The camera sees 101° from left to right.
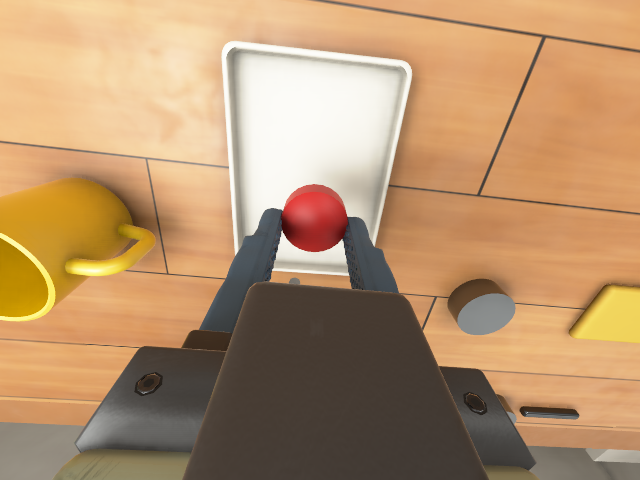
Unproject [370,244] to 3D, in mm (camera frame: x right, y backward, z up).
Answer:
(26, -136, -2)

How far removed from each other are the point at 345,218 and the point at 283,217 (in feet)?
0.119

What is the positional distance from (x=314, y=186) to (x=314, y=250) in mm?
39

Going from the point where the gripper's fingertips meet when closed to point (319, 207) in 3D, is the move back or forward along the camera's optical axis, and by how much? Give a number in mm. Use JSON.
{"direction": "back", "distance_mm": 20}

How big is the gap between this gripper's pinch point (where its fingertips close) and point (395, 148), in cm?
9.5

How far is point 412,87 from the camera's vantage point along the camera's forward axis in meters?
0.204

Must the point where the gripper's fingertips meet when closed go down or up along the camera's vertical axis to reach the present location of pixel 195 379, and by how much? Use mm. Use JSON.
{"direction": "down", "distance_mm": 38}

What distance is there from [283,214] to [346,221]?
37 millimetres

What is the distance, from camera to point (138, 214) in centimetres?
25.0

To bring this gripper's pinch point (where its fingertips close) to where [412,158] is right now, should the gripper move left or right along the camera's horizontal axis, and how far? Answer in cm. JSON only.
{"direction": "right", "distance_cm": 8.4}

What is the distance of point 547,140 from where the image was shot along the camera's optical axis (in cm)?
22.4

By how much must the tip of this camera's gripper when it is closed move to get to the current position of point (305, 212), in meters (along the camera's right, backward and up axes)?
(-0.004, 0.019, 0.006)

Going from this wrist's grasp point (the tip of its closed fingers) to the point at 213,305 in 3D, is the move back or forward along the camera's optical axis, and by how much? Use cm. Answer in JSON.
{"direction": "back", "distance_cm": 8.2}

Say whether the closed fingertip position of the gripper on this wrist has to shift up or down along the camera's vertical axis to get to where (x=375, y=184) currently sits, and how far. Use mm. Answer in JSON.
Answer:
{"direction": "up", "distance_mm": 39}

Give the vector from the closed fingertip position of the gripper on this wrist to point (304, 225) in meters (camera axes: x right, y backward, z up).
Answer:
(-0.005, 0.016, -0.001)

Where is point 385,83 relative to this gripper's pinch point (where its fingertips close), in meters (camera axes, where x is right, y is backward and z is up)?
(0.053, -0.030, 0.107)

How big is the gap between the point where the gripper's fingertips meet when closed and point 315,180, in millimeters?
77

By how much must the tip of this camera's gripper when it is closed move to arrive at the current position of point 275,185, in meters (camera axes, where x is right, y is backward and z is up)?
(-0.035, -0.066, 0.038)

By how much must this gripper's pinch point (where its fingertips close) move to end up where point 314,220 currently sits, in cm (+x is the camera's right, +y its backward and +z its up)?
(0.1, 1.7, 0.1)

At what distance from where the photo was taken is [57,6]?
0.178 meters
